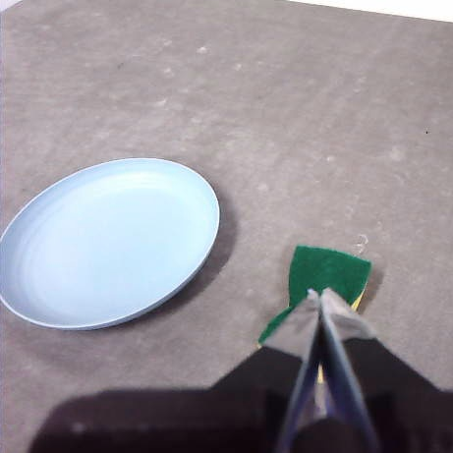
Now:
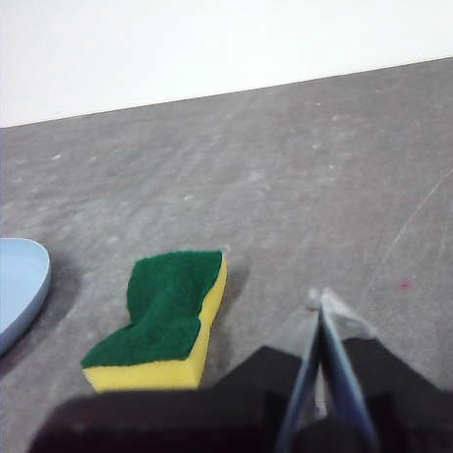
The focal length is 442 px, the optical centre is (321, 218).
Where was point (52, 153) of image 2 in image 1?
[197, 42]
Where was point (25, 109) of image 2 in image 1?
out of view
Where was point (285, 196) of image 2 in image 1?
[424, 193]
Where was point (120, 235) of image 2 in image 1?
[269, 184]
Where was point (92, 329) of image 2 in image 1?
[251, 286]
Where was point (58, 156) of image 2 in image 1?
[203, 49]
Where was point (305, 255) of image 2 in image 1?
[436, 276]
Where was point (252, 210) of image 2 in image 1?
[390, 200]
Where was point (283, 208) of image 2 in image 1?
[421, 209]
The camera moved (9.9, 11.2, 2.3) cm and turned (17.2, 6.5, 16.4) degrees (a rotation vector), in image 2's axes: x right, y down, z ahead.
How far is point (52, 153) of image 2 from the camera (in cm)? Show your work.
Match in image 1: (197, 42)
Lens distortion: small
Without the rotation = (197, 42) rotated by (-17.2, -6.5, -16.4) degrees = (124, 225)
Disparity in x = 124 - 52 = 72 px
Pixels from centre = 124 - 321 = -197 px
Depth = (focal length * move right - pixels from centre * move ahead) / disparity = (442 * 9.9 - (-197) * 2.3) / 72 = (4375.8 - (-453.1)) / 72 = 4828.9 / 72 = 67.1 cm
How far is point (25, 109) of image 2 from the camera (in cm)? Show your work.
Match in image 1: out of view, so can't triangulate
Depth by eye: about 84.4 cm
